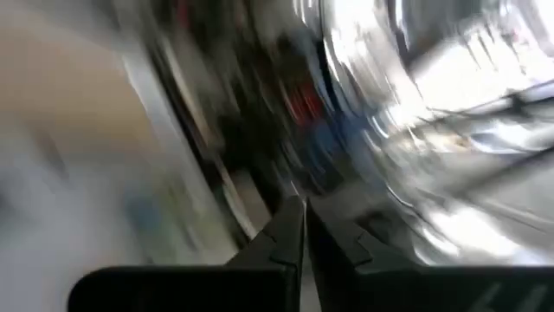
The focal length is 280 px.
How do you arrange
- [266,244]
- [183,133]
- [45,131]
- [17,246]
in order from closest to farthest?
[266,244]
[17,246]
[45,131]
[183,133]

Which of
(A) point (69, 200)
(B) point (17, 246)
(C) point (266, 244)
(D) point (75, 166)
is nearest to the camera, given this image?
(C) point (266, 244)

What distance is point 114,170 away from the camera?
0.49 metres

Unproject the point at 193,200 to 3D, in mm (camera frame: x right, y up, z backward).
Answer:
(-208, -102, -679)

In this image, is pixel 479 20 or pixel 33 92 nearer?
pixel 33 92

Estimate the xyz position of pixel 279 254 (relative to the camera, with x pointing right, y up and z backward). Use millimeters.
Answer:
(0, -21, -62)

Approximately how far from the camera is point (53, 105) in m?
0.38

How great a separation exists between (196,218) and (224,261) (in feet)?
0.41

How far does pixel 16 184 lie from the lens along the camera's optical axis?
0.33 m

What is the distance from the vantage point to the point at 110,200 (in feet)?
1.47

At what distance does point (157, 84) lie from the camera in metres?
0.79

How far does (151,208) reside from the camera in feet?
1.74

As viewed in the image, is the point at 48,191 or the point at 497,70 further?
the point at 497,70

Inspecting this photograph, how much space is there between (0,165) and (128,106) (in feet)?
0.82

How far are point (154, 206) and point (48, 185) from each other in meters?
0.19

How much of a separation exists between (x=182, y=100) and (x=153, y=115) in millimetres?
211

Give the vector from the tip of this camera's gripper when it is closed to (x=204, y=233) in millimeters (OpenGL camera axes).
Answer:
(-185, -156, -544)

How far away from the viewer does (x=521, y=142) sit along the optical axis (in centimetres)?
177.1

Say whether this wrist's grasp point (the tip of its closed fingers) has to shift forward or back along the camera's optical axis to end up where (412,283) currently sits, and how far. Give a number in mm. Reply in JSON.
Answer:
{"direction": "back", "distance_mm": 73}

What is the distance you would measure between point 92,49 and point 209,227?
0.47 meters

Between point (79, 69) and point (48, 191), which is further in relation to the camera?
point (79, 69)

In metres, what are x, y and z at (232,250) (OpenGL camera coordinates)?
(-0.124, -0.241, -0.738)

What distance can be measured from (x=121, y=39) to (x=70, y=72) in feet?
1.17

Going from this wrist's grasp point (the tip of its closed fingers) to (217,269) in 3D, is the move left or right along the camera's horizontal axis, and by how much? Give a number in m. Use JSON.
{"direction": "left", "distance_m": 0.018}

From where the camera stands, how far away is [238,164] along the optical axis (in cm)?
97.8

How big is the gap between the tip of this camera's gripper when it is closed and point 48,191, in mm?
405

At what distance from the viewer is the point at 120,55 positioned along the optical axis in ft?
2.28
